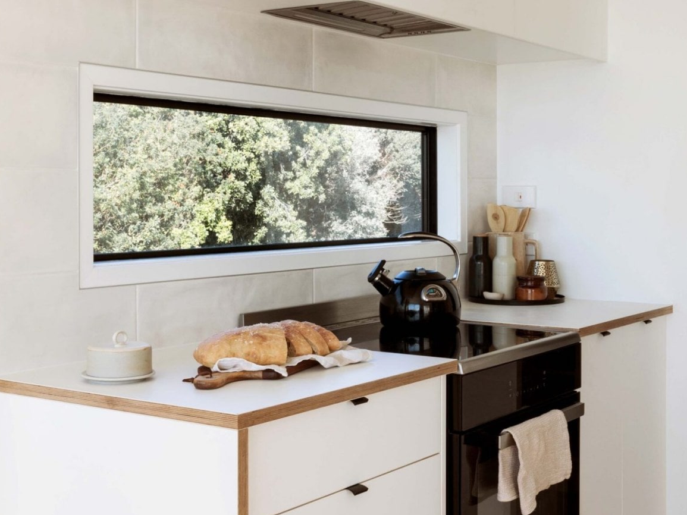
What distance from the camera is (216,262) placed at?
232 cm

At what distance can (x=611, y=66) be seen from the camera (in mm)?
3152

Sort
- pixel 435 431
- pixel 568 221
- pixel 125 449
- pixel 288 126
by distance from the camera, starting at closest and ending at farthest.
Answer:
1. pixel 125 449
2. pixel 435 431
3. pixel 288 126
4. pixel 568 221

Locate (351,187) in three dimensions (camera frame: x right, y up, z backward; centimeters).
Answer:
(2, 21, -291)

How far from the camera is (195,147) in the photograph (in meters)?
2.37

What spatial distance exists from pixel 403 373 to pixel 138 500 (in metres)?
0.55

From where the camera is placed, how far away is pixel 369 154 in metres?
2.97

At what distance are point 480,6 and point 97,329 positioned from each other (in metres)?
1.26

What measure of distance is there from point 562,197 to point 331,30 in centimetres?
110

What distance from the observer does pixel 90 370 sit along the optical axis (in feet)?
5.99

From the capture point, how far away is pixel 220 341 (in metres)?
1.91

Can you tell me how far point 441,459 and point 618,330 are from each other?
962 millimetres

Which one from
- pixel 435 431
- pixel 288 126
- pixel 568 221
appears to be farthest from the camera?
pixel 568 221

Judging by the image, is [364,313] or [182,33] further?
[364,313]

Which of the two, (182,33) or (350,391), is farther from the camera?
(182,33)

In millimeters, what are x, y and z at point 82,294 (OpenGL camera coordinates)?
(-526, -73, -2023)

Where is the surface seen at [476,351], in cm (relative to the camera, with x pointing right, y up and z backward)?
(30, -21, -221)

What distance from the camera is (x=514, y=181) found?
11.1 ft

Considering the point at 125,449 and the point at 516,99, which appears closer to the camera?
the point at 125,449

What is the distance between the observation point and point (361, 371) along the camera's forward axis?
1.93 meters

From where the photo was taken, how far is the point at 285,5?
2.20 meters

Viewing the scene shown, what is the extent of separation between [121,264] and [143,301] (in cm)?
10

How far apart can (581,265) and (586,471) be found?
82cm
